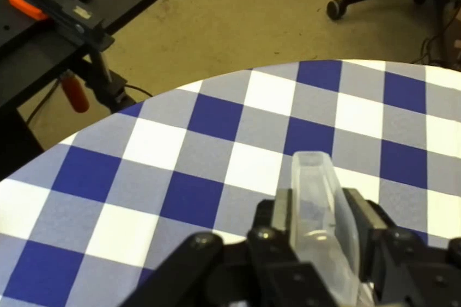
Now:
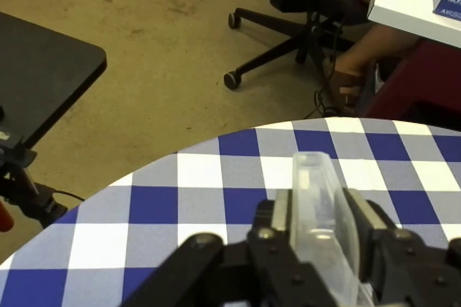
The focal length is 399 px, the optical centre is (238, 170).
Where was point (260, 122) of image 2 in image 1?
[352, 57]
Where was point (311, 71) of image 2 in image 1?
[428, 14]
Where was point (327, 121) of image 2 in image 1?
[426, 70]
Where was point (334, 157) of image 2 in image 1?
[422, 111]
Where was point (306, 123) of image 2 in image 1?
[402, 67]
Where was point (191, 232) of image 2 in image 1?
[246, 154]
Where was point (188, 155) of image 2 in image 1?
[262, 74]
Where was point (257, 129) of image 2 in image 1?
[344, 62]
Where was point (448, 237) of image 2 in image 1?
out of view
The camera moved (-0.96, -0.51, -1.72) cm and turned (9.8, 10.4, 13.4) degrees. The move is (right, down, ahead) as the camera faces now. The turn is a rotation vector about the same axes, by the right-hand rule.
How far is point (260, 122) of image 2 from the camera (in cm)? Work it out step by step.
In image 1: (352, 57)
Lens distortion: small
With the camera's turn undone = (352, 57) rotated by (-9.8, -10.4, -13.4) degrees = (255, 116)
Parallax in y = 116 - 122 = -6 px, too small to triangulate
Depth by eye: about 145.1 cm
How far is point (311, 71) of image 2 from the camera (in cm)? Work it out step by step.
In image 1: (428, 14)
Lens distortion: small
With the camera's turn undone = (428, 14) rotated by (-9.8, -10.4, -13.4) degrees = (310, 68)
Parallax in y = 68 - 71 = -3 px, too small to triangulate
Depth by eye: about 164.8 cm
